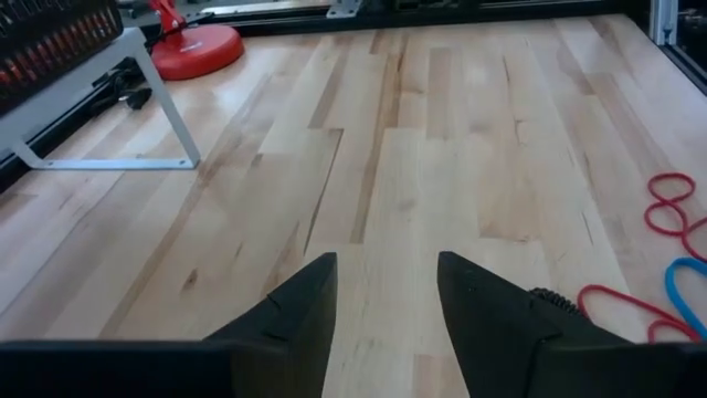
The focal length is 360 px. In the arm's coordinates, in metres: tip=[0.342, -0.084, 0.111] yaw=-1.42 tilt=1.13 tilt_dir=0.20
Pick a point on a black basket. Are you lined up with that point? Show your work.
Black basket: at (55, 31)
Where the gripper would land if lowered vertically: (398, 396)
Offset right in the image ≈ -0.194 m
Offset up in the image ≈ 0.163 m
Image right, in the arm's axes = (cos(yaw), sin(yaw)) = (cos(-1.42), sin(-1.42)) = (0.150, -0.989)
Image up, in the arm's axes = (-sin(yaw), cos(yaw)) = (0.989, 0.150)
Move = offset right × image right + offset up × image up = -0.194 × (0.150, -0.989) + 0.163 × (0.989, 0.150) = (0.132, 0.216) m
Target = tip + move = (0.342, -0.084) + (0.132, 0.216) = (0.474, 0.132) m
Distance to move = √(0.132² + 0.216²) = 0.253 m
Lined up (within 0.02 m)? 0.253 ≥ 0.02, so no
